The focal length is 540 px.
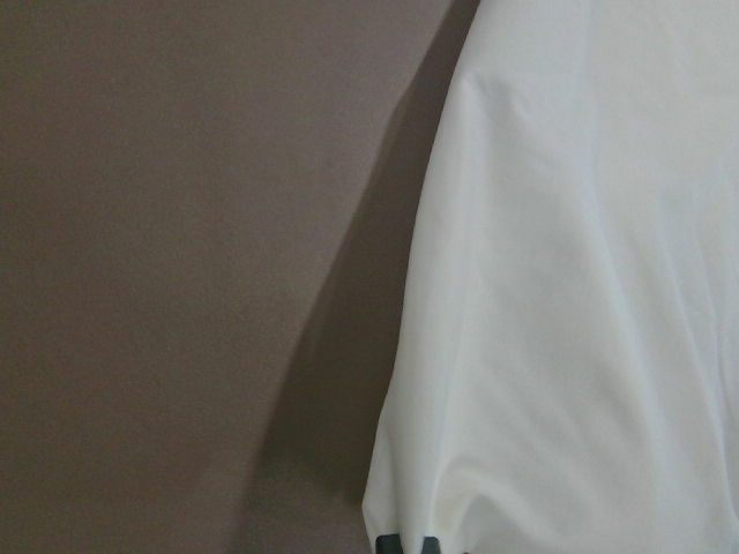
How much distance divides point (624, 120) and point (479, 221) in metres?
0.11

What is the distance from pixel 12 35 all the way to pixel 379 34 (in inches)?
4.49

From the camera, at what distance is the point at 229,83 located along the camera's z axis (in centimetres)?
16.8

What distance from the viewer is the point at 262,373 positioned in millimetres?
167

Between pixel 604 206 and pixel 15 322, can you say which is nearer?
pixel 15 322

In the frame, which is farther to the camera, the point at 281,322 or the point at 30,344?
the point at 281,322

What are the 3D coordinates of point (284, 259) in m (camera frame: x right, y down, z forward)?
(-0.027, -0.007, 0.173)

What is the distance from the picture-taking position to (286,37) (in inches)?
6.99

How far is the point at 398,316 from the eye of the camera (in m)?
0.19

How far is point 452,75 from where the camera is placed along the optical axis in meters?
0.21

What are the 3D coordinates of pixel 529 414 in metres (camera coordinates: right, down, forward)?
(0.062, 0.052, 0.209)

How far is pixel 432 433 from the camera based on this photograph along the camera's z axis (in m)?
0.16

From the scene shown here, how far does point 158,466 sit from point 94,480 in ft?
0.05

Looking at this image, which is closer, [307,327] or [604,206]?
[307,327]

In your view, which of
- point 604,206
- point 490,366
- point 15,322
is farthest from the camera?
point 604,206

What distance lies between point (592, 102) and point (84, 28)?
8.04 inches

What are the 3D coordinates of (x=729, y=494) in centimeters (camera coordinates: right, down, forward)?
(18.7, 11.2, 27.7)

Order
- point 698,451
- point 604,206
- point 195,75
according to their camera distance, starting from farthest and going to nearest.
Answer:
point 698,451 > point 604,206 > point 195,75

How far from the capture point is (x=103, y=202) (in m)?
0.15

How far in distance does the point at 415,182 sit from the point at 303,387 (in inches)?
3.30

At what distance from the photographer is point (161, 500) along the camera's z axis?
0.497 ft

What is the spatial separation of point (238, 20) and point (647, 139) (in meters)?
0.20

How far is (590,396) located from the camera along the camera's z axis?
22.7cm
